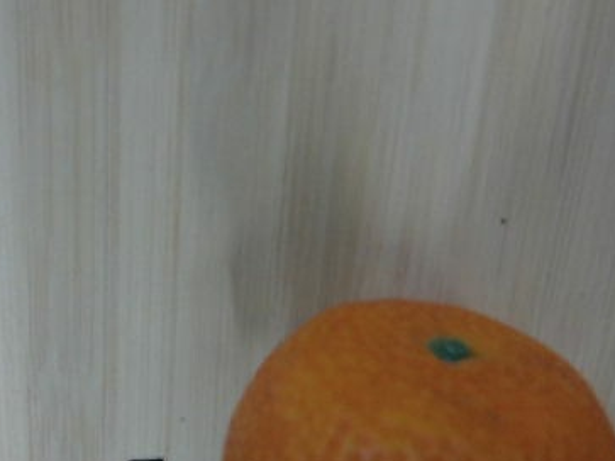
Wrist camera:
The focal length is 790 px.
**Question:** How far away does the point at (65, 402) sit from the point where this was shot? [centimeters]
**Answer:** 19.0 cm.

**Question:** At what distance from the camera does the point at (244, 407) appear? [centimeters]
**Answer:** 14.5 cm.

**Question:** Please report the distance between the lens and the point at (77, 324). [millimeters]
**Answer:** 183 mm.

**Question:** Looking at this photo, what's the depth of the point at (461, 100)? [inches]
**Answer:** 6.2 in.

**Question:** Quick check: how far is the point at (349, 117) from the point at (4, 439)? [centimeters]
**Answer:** 11.8 cm.

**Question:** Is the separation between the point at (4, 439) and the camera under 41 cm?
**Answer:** Yes.

